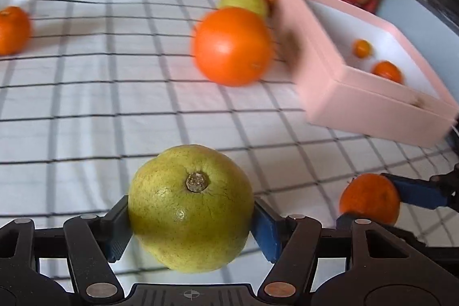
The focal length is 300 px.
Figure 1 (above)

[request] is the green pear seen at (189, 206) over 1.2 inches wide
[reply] yes
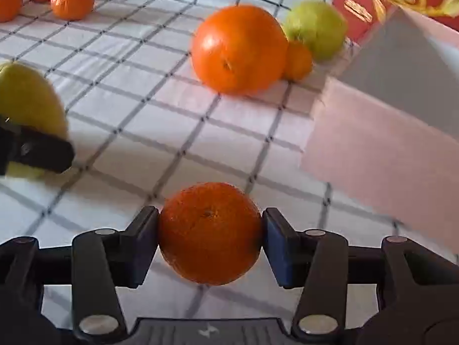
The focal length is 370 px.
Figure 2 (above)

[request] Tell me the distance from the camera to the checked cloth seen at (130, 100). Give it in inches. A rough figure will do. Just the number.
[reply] 11
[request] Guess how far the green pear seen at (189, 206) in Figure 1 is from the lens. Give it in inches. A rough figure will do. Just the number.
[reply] 4
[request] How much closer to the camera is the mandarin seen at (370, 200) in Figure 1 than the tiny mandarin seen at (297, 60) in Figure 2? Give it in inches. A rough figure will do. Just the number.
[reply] 6
